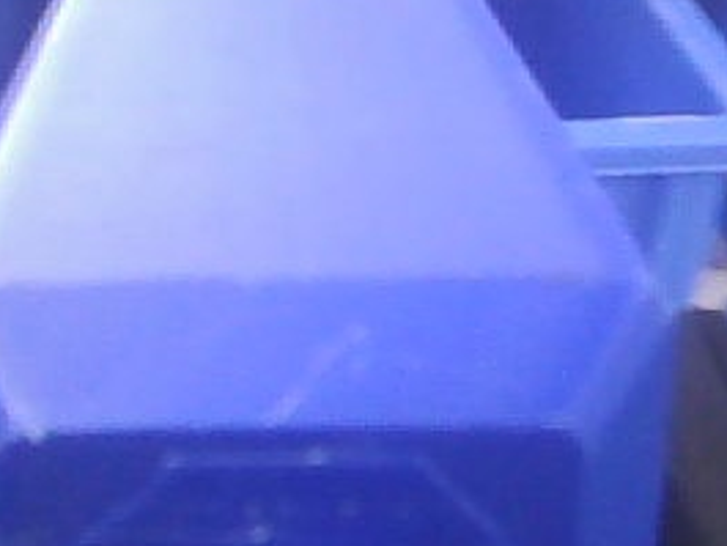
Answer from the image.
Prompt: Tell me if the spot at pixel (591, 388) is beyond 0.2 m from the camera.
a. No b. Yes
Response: a

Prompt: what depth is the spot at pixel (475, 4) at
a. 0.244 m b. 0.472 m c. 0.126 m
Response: c

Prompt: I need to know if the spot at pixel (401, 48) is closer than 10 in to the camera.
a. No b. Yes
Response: b

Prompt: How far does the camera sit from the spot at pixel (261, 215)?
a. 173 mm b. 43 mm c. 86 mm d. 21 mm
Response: c

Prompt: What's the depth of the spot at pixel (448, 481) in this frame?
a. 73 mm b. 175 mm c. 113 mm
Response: a

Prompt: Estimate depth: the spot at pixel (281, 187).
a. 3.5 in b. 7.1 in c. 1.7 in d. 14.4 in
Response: a

